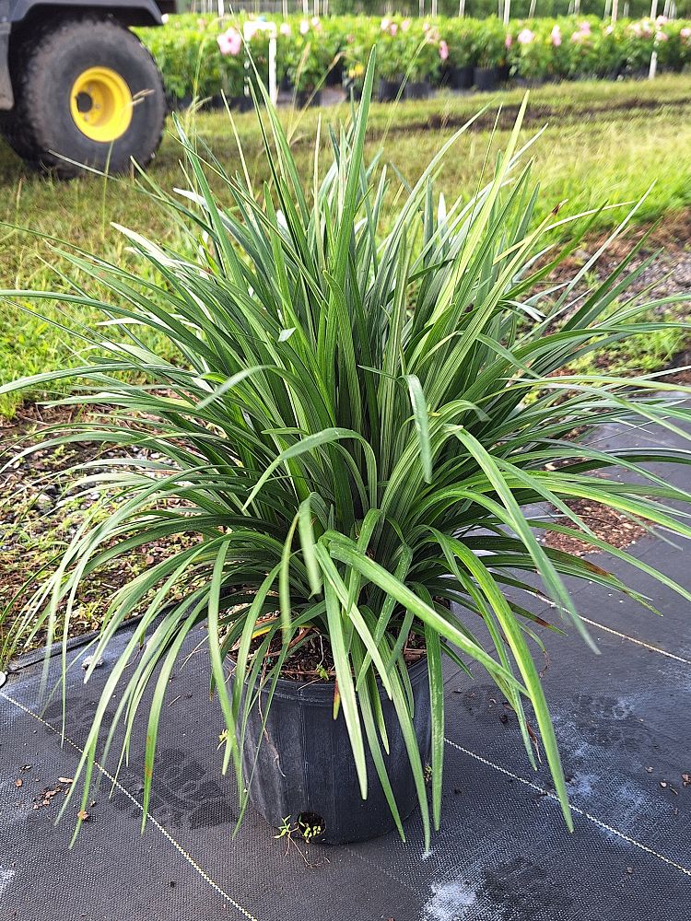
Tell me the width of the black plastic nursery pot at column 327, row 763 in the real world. Approximately 29.5 cm.
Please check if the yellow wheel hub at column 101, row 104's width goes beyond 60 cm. no
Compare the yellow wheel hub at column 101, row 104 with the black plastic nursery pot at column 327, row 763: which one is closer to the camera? It looks like the black plastic nursery pot is nearer.
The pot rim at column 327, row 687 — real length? Maybe 28.4 cm.
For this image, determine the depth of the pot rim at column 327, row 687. Depth: 201.7 cm.
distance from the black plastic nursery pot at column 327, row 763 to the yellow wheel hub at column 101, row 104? Straight line: 313.0 cm.
